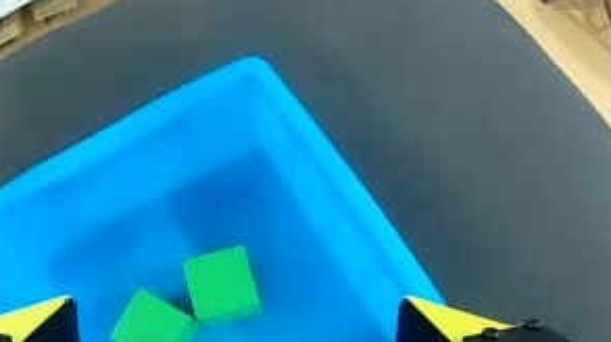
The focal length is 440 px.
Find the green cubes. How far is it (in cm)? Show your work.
Location: (222, 282)
Endpoints: (213, 253), (229, 318)
Apparent size = √((229 - 213)² + (318 - 253)²) = 67 px
Real size ≈ 3.1 cm
Distance from the camera = focal length × real size / apparent size = 440 × 3.1 / 67 = 20.4 cm
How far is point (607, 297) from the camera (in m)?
0.20
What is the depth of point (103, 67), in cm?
31.2
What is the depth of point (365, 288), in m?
0.21
